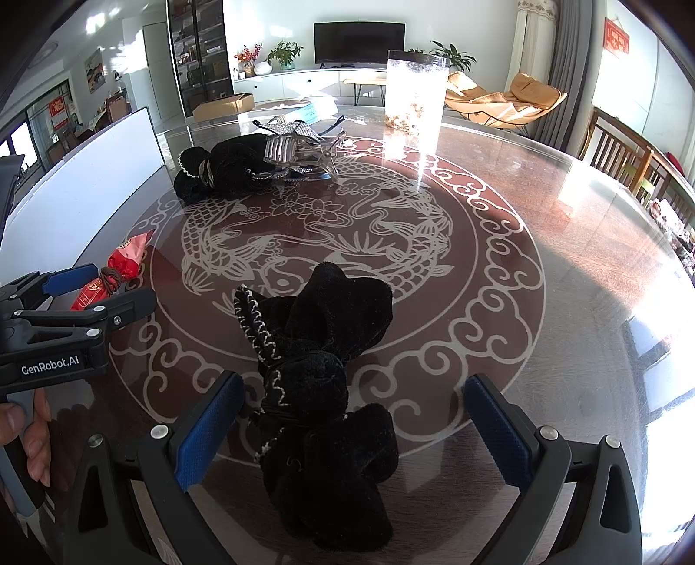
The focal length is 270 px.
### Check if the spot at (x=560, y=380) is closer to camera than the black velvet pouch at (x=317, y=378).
No

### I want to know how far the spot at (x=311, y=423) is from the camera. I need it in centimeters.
7.6 cm

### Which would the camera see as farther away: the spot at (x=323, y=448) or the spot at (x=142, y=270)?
The spot at (x=142, y=270)

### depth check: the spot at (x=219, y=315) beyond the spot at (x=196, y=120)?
No

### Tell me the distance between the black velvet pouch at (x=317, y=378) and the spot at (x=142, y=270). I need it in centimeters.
18.5 cm

